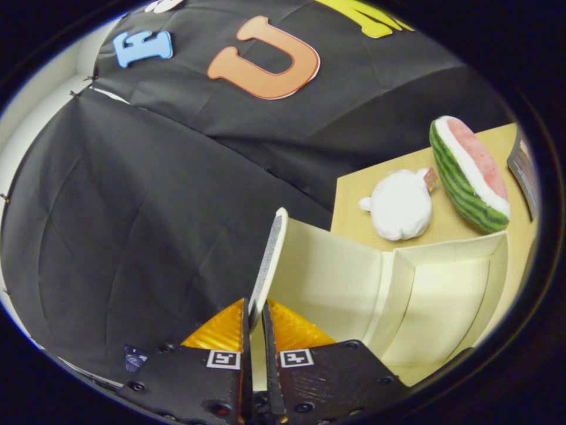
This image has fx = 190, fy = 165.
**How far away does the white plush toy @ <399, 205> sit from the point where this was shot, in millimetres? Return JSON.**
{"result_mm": 333}

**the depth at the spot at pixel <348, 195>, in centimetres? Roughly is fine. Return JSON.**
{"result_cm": 62}

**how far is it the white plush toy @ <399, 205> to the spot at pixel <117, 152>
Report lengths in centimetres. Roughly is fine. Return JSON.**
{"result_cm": 102}

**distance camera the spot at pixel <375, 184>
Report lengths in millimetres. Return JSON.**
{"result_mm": 545}

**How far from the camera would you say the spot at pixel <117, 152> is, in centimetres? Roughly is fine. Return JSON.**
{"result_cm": 55}

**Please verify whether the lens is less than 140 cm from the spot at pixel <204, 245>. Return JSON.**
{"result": true}

